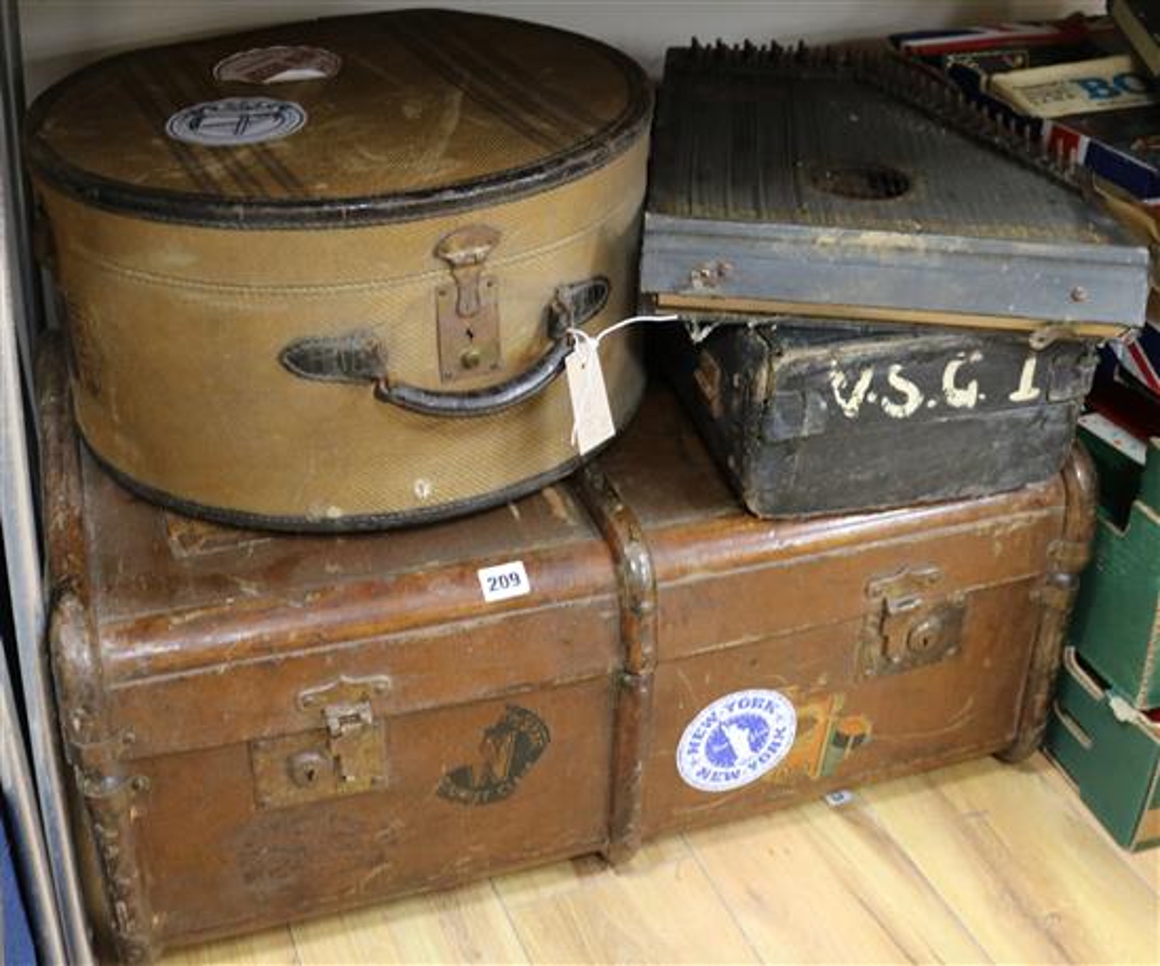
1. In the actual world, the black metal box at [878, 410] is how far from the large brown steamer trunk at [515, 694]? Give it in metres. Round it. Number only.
0.3
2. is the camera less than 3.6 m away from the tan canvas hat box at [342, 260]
yes
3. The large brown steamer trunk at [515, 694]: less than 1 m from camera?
no
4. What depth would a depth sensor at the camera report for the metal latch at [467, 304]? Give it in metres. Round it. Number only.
1.7
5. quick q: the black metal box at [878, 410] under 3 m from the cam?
yes
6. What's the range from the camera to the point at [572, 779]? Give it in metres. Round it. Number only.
1.9
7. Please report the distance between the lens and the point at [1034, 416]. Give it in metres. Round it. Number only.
1.8
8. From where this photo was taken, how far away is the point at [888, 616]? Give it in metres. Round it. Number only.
1.9
